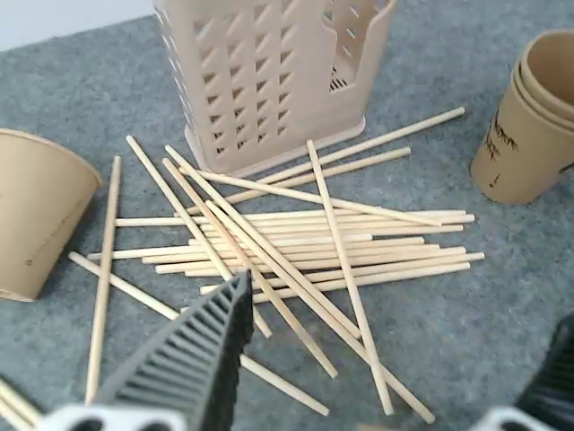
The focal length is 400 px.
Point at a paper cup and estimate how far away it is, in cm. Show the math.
Position in the image: (525, 153)
Endpoints: (490, 129), (553, 184)
Span in the image = √((553 − 490)² + (184 − 129)²) = 84 px
Real span ≈ 5.8 cm
Distance from the camera = focal length × real span ÷ span in the image = 400 × 5.8 ÷ 84 = 27.6 cm
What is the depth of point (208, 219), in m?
0.281
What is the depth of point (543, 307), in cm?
26.5
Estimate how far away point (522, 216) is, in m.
0.301
